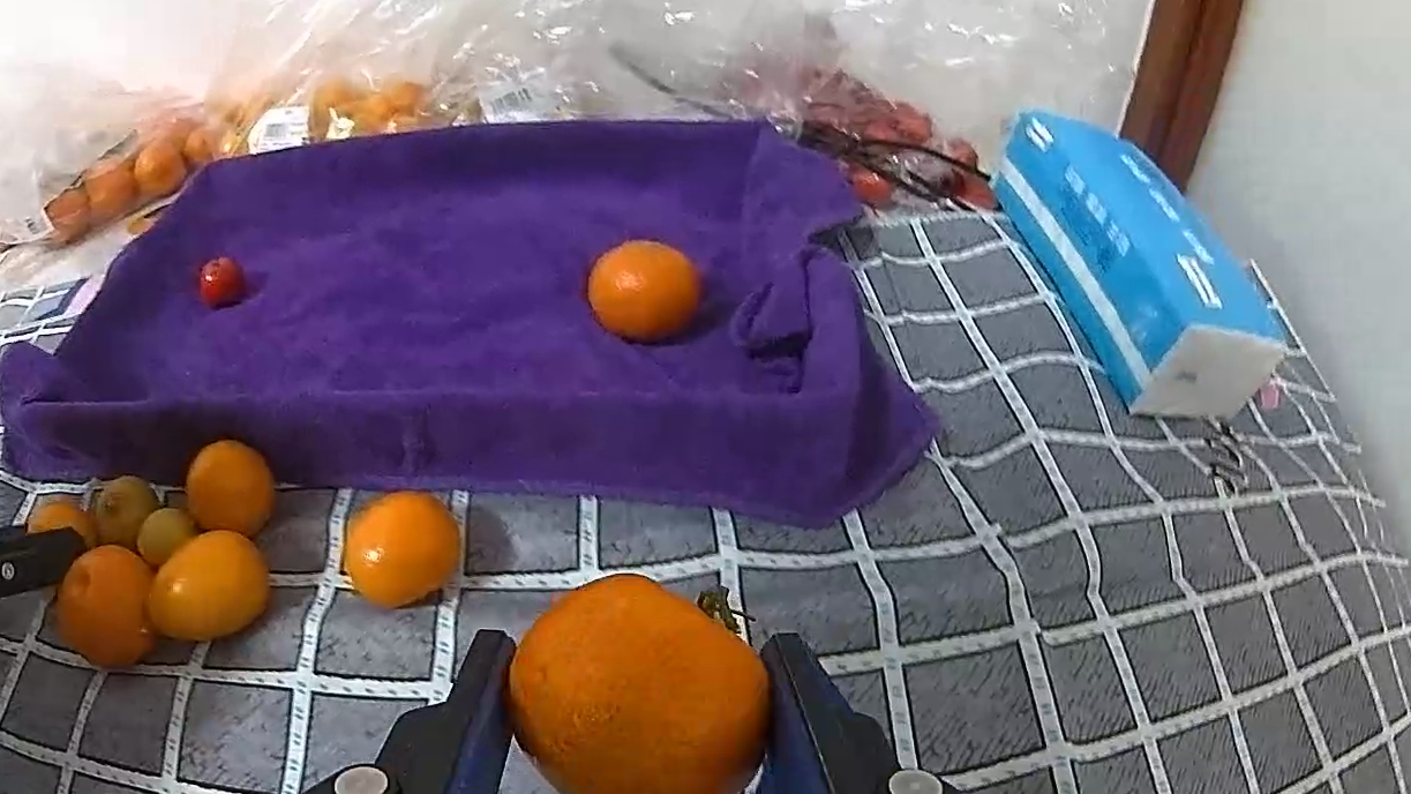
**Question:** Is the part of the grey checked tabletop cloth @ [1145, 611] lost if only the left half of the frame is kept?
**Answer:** yes

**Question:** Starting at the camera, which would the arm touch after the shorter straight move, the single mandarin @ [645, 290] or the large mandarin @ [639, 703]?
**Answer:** the large mandarin

